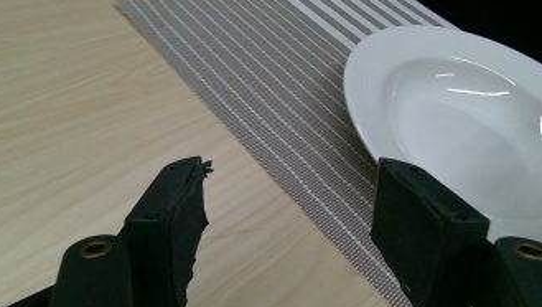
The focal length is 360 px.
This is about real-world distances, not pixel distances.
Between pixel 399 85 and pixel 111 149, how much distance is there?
215 millimetres

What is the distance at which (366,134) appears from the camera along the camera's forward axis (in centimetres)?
21.2

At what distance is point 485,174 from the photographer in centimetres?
25.7

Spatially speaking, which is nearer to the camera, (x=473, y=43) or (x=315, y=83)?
(x=315, y=83)

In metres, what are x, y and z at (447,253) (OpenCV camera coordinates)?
(0.036, 0.020, 0.072)

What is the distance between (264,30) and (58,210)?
222 millimetres

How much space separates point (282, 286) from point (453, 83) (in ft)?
0.757

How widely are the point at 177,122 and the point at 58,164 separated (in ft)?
0.244

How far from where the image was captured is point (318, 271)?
0.192 m

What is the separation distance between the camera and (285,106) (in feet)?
0.870

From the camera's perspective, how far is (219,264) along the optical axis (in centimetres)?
18.3

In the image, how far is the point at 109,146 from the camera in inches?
8.45

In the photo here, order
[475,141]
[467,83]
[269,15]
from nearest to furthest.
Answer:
[475,141], [467,83], [269,15]

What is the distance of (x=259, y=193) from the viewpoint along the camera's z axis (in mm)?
215

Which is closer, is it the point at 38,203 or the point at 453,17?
the point at 38,203

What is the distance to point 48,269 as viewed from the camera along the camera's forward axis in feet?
0.538

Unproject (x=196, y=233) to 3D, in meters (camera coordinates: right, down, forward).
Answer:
(-0.019, 0.021, 0.092)

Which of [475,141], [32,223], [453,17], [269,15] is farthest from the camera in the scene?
[453,17]

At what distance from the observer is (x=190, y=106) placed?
0.247 m

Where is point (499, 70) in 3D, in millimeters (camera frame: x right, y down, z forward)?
(190, -69, 304)

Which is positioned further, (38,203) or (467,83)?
(467,83)

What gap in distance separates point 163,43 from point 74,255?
246mm

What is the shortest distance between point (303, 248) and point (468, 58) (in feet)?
0.739
